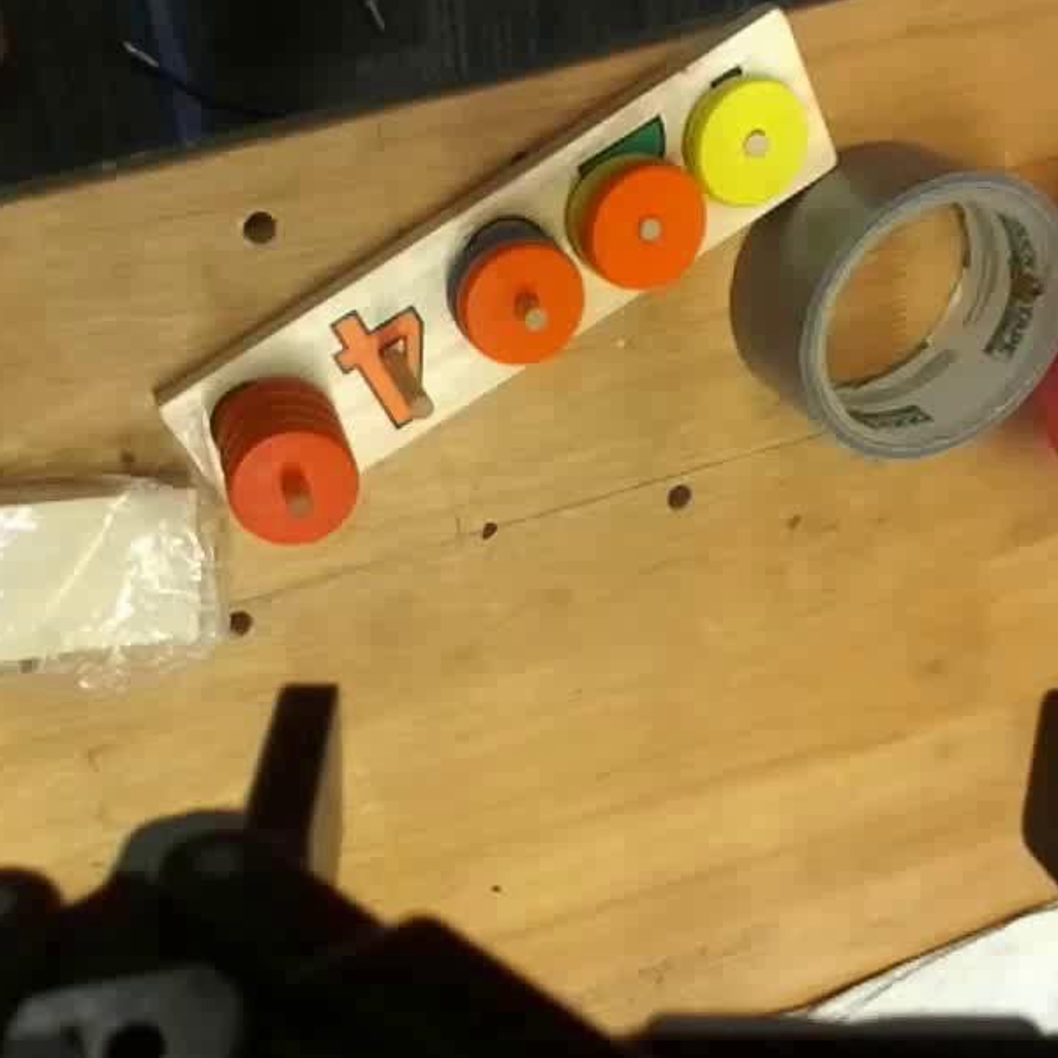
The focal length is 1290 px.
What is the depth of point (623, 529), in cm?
45.7
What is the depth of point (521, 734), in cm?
48.8
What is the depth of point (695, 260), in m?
0.415
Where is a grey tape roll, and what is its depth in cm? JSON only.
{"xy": [938, 399], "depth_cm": 42.8}
